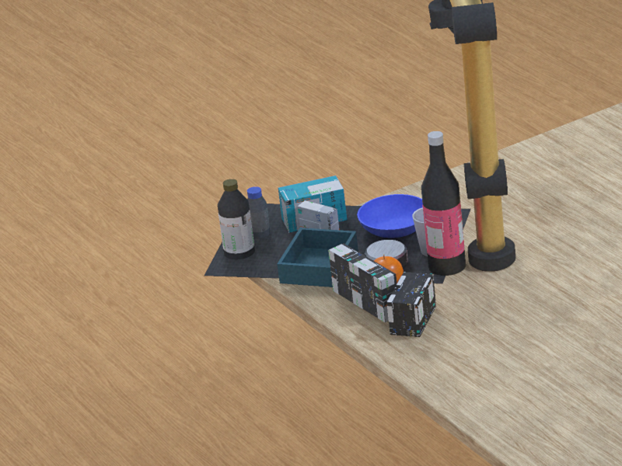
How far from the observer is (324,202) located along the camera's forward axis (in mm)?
5334

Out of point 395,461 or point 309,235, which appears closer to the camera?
point 309,235

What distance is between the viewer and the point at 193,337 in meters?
6.186

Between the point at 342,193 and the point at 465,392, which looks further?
the point at 342,193

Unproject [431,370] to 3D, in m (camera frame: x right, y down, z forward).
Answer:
(0.229, 0.260, 4.824)

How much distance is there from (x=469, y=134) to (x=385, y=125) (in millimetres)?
2083

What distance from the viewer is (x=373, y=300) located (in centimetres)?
499.5

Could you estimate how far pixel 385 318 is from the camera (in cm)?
498.7

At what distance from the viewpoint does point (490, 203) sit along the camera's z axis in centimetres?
506.4

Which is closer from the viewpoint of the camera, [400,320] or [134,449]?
[400,320]

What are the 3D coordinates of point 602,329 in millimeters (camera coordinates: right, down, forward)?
(559, 186, 4885)

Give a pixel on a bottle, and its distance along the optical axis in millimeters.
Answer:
(442, 213), 5053 millimeters

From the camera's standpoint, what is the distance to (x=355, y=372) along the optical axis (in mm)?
5971

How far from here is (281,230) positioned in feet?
17.586

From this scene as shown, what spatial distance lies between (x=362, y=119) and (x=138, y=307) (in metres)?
1.088

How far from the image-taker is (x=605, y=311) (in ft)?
16.219

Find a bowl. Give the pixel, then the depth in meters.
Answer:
(389,215), 5.349 meters

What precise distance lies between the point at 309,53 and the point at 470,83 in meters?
2.646

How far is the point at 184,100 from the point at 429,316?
249.2 centimetres
